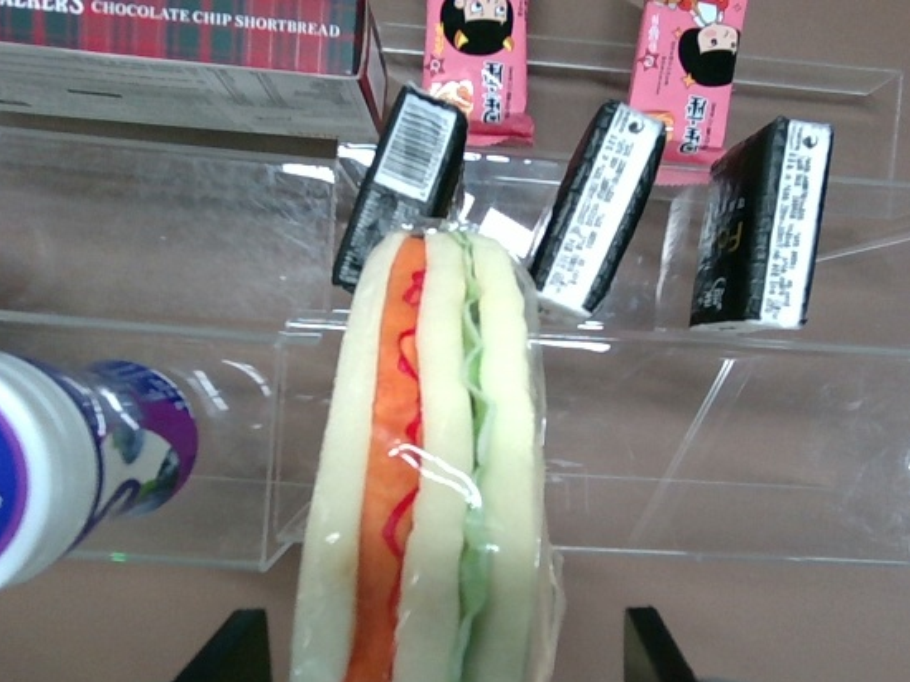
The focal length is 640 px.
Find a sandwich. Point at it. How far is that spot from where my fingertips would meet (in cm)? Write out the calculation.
Where the fingertips would meet: pixel (452, 617), depth ≈ 15.5 cm
Sandwich: pixel (427, 591), depth ≈ 12.9 cm
Ahead = object depth - fingertip depth = 12.9 - 15.5 = -2.6 cm
Right of the fingertips ≈ -0.3 cm
Down from the fingertips ≈ -1.4 cm
Total distance = √(ahead² + right² + down²) = √((-2.6)² + (-0.3)² + (-1.4)²) = 3.0 cm
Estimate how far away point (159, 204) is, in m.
0.341
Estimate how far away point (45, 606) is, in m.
0.354
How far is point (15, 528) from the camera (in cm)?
12.7
